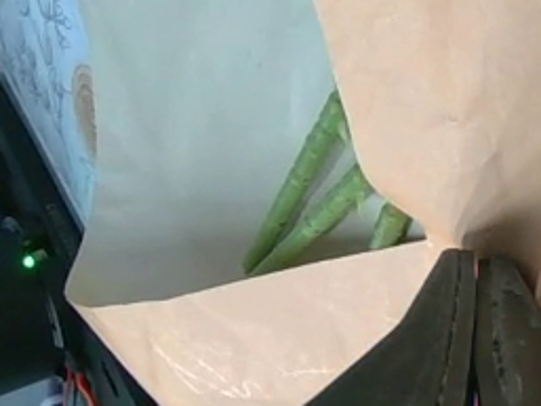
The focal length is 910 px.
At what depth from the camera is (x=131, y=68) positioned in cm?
25.3

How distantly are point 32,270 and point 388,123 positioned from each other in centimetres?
25.0

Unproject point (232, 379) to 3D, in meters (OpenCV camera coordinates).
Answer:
(-0.007, 0.038, 0.208)

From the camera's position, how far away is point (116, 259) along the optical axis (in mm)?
252

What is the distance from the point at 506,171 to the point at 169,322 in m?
0.107

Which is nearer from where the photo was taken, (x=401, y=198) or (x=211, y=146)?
(x=401, y=198)

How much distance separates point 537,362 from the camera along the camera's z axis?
0.091 metres

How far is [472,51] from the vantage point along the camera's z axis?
13.1cm

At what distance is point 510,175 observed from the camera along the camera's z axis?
0.129 metres

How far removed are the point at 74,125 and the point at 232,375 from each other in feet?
0.529

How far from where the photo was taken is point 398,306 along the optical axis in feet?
0.518

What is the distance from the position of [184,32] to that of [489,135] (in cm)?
11.1

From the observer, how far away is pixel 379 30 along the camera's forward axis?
149 millimetres

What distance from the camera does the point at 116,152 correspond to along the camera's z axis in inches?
10.29

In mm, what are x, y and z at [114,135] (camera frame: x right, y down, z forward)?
(-40, -19, 263)

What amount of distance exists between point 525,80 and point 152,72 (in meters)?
0.137

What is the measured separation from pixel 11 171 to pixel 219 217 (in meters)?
0.197

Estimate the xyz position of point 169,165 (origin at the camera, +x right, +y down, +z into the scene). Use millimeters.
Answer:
(-24, -10, 245)

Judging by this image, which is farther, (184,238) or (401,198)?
(184,238)

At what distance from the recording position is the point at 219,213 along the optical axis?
0.750 ft
